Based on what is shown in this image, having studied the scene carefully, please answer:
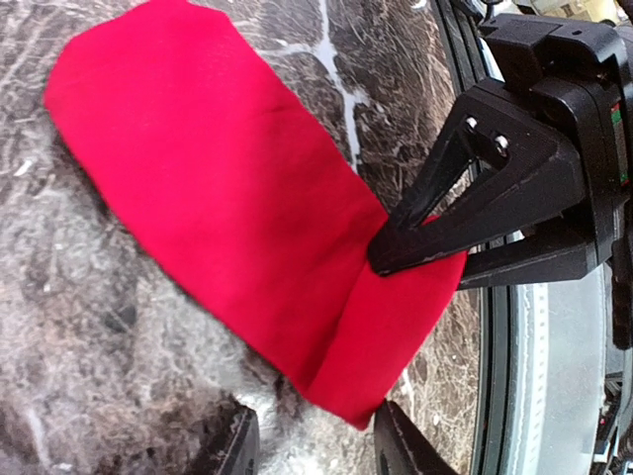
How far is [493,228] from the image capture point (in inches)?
3.56

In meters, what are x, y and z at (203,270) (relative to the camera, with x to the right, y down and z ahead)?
(-0.030, 0.009, 0.095)

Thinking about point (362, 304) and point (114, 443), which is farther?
point (362, 304)

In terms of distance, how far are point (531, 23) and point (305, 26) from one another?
101 mm

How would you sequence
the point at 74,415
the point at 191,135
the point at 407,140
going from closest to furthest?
the point at 74,415
the point at 191,135
the point at 407,140

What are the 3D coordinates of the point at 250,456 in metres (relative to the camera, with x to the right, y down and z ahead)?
(-0.016, 0.060, 0.080)

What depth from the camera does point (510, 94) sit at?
0.326ft

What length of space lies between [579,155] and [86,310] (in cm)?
13.9

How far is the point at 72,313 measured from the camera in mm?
75

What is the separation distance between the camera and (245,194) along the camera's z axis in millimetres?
105

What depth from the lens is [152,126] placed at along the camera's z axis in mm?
91

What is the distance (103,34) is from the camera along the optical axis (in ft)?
0.27

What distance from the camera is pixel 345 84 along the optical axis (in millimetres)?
147

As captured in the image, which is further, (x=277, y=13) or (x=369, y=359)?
(x=277, y=13)

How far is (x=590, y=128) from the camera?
0.208ft

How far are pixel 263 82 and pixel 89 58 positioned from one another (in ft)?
0.21

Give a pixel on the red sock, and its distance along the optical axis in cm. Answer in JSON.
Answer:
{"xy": [218, 198], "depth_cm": 9.9}
